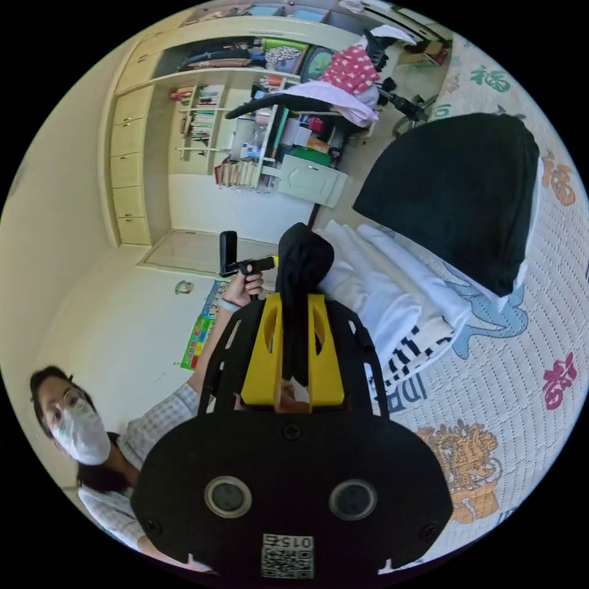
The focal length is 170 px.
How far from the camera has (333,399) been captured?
5.8 cm

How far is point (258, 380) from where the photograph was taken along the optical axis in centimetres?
6.5

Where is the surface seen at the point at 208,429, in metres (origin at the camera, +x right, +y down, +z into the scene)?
(-0.028, 0.042, 0.042)

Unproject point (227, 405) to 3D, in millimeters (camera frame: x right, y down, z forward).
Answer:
(-26, 40, 55)

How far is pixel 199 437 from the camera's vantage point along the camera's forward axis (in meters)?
0.040

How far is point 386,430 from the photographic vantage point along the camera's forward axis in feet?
0.138

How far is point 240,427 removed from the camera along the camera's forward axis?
0.044 metres

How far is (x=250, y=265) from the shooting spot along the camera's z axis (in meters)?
0.371

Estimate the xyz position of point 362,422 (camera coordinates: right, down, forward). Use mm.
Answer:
(22, 40, 45)

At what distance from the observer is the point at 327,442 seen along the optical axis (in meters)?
0.041

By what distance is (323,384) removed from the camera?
0.063m

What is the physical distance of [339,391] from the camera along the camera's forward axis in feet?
0.199
